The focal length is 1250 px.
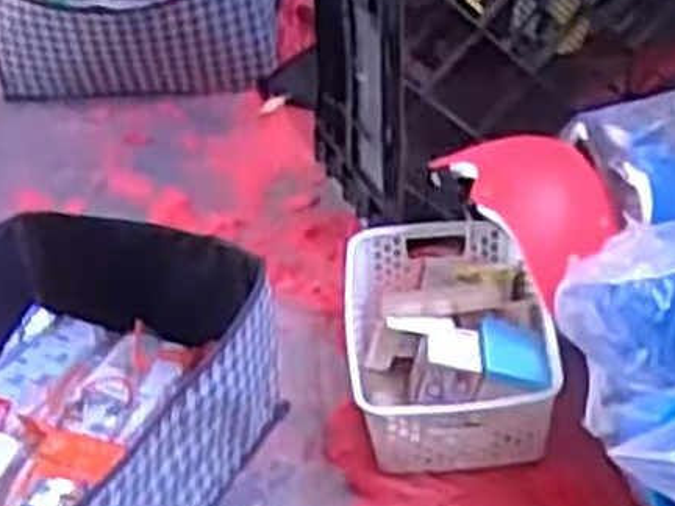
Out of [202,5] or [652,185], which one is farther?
[202,5]

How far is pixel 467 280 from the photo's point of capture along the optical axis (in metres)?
1.32

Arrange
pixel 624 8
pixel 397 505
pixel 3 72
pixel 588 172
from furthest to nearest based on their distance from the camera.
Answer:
pixel 3 72 → pixel 624 8 → pixel 588 172 → pixel 397 505

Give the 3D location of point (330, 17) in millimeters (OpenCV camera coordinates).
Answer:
(-8, -263, 1424)

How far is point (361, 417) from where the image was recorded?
4.017 feet

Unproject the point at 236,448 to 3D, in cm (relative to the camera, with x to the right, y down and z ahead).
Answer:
(-9.4, 18.3, 115.9)

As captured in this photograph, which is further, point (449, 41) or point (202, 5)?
point (202, 5)

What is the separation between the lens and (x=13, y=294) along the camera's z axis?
4.202 ft

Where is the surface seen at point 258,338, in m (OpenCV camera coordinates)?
(-0.073, 0.078, 1.149)

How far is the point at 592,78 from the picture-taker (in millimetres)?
1427

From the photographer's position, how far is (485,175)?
4.082 feet

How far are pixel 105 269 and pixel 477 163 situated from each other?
39.2 centimetres

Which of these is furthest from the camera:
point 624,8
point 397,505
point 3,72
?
point 3,72

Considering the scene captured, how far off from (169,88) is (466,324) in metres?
0.78

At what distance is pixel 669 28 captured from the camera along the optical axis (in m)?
1.45

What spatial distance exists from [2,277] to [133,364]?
16.1cm

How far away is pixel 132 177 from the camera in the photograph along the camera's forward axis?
166.3 centimetres

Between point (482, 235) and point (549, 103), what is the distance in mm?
173

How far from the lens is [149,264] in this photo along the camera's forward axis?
125.0 centimetres

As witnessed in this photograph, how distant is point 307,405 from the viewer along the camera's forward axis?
1.28m

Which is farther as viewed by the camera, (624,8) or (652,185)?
(624,8)

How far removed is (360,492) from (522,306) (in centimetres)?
26.4

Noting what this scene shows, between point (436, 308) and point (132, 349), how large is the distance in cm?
31.1
